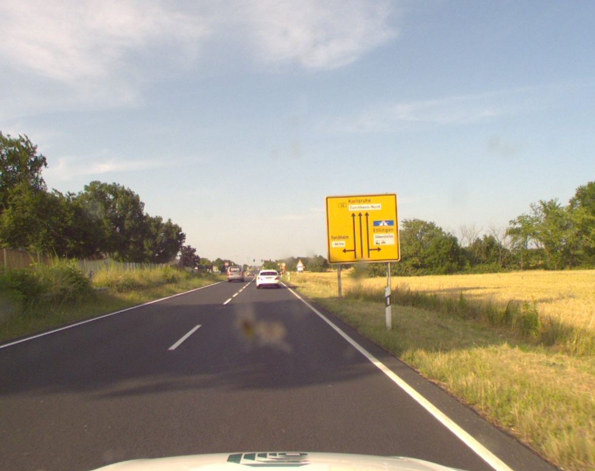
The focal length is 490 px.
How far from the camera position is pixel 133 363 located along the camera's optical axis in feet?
25.4

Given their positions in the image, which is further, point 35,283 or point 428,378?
point 35,283

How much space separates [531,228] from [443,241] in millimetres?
13731

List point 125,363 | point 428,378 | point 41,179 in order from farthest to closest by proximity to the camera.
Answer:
point 41,179, point 125,363, point 428,378

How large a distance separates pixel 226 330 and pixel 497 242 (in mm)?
63841

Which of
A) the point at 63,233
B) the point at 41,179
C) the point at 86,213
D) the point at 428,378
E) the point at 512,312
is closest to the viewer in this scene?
the point at 428,378

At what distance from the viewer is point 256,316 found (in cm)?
1528

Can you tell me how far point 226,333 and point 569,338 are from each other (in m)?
7.85

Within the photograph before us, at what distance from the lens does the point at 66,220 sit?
2337 inches

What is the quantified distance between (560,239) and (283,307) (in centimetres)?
6386

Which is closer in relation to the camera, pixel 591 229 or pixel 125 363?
pixel 125 363

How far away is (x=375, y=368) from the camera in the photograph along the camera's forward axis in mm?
7402

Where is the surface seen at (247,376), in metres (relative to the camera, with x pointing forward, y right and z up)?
(6.80, -0.74, -1.97)

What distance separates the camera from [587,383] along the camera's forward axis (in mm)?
6409

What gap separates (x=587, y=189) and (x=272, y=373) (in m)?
90.6

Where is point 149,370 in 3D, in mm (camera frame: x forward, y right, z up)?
(7146, -2259, -2016)

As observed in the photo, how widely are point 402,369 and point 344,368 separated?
33.3 inches

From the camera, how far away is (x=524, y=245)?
2856 inches

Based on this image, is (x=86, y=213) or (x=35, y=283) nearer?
(x=35, y=283)

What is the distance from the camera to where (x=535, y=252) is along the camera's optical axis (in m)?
74.7

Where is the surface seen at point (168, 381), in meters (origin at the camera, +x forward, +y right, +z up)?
(6.57, -1.82, -1.99)

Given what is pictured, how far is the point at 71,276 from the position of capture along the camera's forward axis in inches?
755

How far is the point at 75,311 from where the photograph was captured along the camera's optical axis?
16577mm
